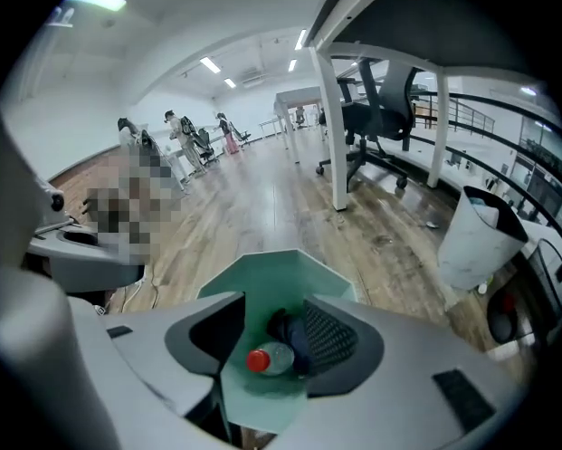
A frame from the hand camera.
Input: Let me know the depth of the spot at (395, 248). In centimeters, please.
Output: 42.1 centimeters
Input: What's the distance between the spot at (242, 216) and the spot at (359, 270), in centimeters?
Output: 71.0 centimeters
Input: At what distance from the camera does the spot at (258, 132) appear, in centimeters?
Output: 456.7 centimeters
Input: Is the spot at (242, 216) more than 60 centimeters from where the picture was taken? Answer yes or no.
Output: yes
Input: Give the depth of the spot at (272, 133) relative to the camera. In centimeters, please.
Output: 466.0 centimeters
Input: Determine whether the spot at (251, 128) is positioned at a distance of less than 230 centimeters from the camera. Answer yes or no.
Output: no
